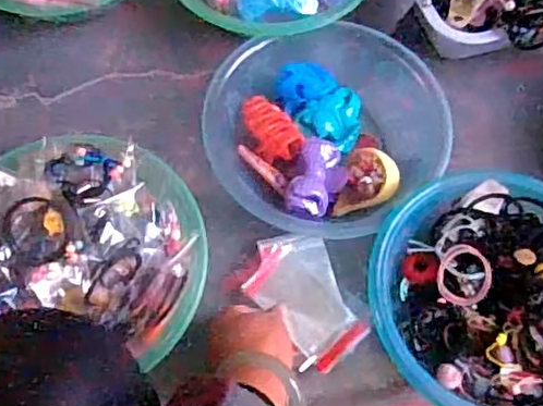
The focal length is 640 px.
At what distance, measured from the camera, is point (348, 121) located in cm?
67.4

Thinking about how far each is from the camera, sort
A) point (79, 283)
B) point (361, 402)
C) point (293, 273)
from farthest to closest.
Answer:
point (361, 402), point (293, 273), point (79, 283)

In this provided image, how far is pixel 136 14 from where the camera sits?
2.310 ft

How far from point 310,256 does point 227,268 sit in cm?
8.3

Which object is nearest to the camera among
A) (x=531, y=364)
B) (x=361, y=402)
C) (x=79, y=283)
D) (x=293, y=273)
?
(x=79, y=283)

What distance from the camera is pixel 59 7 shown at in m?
0.682

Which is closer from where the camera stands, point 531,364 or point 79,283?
point 79,283

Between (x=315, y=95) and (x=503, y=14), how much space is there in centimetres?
21.1

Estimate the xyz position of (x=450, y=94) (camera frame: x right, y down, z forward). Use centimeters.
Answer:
(20.5, -12.5, 72.8)

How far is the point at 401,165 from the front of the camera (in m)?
0.685

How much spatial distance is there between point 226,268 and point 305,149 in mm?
143

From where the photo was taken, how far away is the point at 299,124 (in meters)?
0.658

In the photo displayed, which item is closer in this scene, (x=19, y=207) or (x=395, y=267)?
(x=19, y=207)

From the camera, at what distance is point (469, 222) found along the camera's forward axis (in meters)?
0.602

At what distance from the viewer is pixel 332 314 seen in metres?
0.612

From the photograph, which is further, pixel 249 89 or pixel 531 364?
pixel 249 89

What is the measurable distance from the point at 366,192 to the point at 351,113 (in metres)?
0.096

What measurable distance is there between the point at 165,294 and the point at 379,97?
0.320 meters

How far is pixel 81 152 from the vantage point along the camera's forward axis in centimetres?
56.4

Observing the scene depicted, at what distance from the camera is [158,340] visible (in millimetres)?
524

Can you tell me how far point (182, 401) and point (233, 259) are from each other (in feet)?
0.827

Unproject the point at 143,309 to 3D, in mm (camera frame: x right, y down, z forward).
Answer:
(-104, 87, 523)

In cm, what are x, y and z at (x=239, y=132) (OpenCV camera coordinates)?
(-3.4, -7.5, 66.9)
